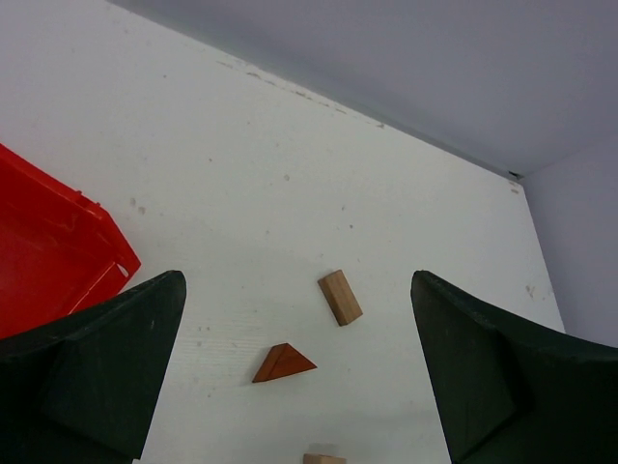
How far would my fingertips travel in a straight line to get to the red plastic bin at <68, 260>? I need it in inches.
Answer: 9.8 in
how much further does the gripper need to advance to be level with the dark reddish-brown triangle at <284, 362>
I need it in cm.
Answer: 6.7 cm
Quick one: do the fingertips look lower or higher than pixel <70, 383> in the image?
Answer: higher
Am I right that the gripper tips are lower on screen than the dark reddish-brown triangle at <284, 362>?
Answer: no
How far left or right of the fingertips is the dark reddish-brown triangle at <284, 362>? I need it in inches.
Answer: 0.8 in left
